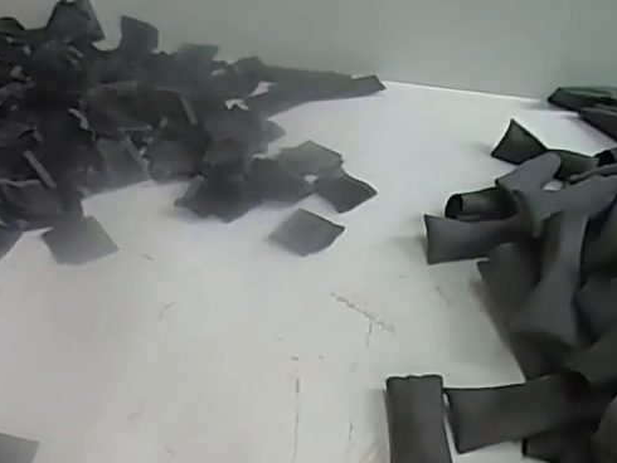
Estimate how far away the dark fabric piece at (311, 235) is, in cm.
63.2
